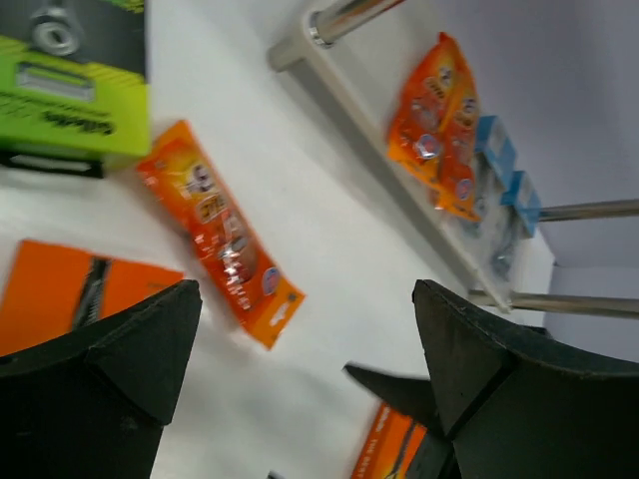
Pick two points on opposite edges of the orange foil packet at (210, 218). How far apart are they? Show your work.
Actual size ≈ 18.0 cm
Opposite edges: (156, 139), (284, 327)
Apparent size = √((284 - 156)² + (327 - 139)²) = 227 px
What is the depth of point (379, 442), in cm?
43.3
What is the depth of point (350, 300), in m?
0.434
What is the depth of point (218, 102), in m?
0.331
